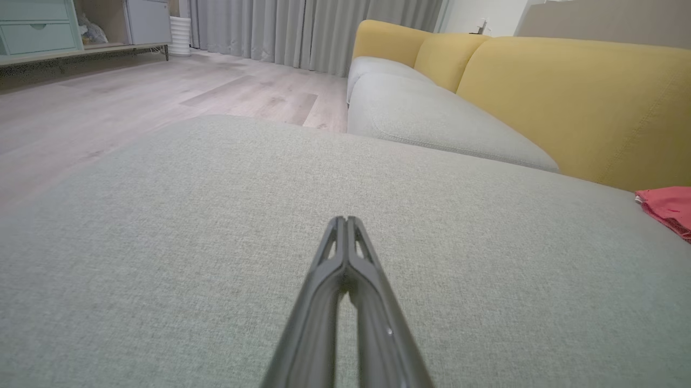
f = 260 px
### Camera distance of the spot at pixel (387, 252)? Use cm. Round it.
22

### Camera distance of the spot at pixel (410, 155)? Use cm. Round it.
41

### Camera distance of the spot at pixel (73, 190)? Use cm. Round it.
23

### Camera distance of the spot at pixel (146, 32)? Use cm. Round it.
203

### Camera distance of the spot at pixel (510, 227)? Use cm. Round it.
28

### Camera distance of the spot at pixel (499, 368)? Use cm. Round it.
16

